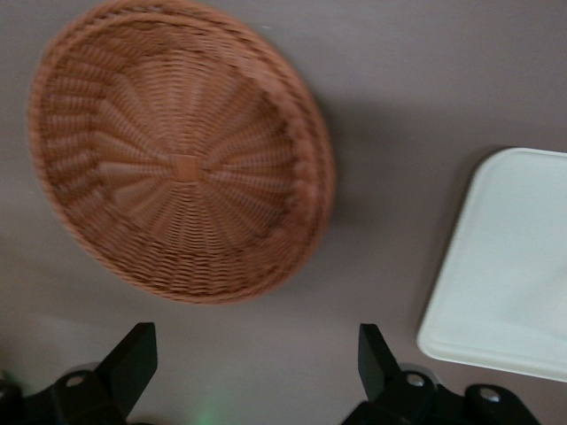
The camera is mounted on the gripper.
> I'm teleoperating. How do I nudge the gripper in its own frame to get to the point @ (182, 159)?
93 millimetres left, 78 millimetres up and 207 millimetres forward
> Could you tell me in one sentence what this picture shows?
A round reddish-brown wicker basket and a white rounded-corner tray or board sit on a plain greyish surface, with two black gripper fingers at the bottom edge.
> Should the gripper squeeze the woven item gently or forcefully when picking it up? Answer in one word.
Gently
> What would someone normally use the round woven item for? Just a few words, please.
Holding bread or fruit
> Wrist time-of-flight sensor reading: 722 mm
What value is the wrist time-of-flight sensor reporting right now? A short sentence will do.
The wrist time-of-flight sensor reads 722 mm.
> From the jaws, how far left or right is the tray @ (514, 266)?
255 millimetres right
